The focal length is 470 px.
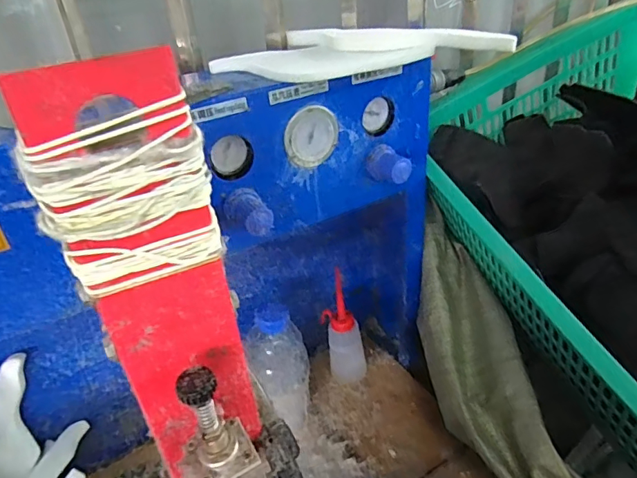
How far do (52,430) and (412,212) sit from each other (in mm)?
501

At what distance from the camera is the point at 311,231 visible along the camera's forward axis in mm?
642

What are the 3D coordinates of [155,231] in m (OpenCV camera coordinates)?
(-0.070, -0.003, 0.203)

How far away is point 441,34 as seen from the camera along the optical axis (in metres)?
0.453

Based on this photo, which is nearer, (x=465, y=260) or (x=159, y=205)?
(x=159, y=205)

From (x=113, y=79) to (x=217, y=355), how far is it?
145mm

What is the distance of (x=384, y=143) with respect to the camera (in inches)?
19.53

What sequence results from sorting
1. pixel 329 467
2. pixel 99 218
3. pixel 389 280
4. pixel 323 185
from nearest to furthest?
1. pixel 99 218
2. pixel 323 185
3. pixel 329 467
4. pixel 389 280

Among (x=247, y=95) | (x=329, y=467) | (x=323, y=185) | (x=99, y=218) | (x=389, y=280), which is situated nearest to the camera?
(x=99, y=218)

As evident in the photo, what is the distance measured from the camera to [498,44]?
442mm

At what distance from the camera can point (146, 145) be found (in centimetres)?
18.0

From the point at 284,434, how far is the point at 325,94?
29.7 centimetres

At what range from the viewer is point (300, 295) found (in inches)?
26.62

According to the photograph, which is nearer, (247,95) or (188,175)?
(188,175)

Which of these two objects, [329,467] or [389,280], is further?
[389,280]

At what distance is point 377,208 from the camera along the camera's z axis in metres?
0.669

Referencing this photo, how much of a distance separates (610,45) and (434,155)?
0.304 metres

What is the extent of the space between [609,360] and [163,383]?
1.114 feet

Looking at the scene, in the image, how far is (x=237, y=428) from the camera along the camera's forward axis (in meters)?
0.269

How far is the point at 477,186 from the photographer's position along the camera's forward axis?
0.584 meters

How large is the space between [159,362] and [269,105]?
258 millimetres

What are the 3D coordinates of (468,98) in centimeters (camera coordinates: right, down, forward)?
(20.3, -19.0, 63.3)

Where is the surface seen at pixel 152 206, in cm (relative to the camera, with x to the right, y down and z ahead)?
(-6.7, -1.3, 19.0)
